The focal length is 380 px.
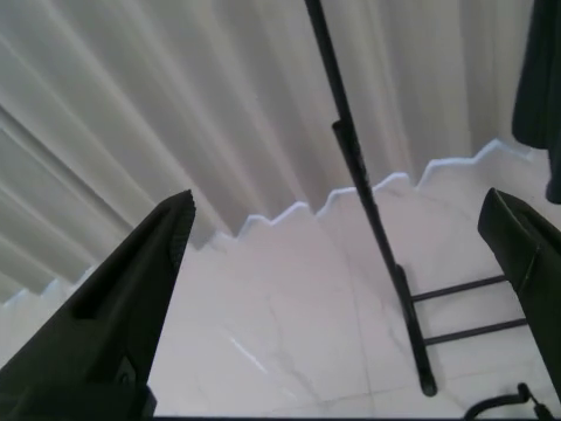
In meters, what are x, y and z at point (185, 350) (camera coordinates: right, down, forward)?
(-0.328, 0.488, 1.337)

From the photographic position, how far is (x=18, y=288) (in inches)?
72.84

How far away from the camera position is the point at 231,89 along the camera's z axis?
4.051 ft

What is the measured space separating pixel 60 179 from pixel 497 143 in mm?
1625

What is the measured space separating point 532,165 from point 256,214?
107.1cm

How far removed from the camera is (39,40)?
1080mm

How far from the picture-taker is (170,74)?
3.889 ft

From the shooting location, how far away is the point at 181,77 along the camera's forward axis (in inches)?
46.81

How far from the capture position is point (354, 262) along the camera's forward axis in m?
1.317

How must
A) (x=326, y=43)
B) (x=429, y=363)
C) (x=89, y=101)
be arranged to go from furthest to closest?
(x=89, y=101) > (x=429, y=363) > (x=326, y=43)

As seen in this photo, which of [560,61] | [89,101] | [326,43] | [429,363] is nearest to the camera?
[326,43]

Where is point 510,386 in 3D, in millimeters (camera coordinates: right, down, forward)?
(570, 437, 888)

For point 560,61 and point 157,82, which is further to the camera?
point 157,82

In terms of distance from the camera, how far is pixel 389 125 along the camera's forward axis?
131.5 cm

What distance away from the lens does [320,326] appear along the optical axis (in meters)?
1.207

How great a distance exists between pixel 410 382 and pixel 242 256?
2.581 feet

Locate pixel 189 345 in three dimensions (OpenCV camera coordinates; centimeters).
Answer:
(-31.4, 47.4, 134.4)

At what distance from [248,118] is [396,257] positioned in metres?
0.695

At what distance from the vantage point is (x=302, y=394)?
3.560 ft

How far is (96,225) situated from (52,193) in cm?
20.3

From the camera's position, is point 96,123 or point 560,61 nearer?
point 560,61

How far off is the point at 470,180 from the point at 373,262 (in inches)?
18.91

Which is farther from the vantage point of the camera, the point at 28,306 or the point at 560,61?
the point at 28,306
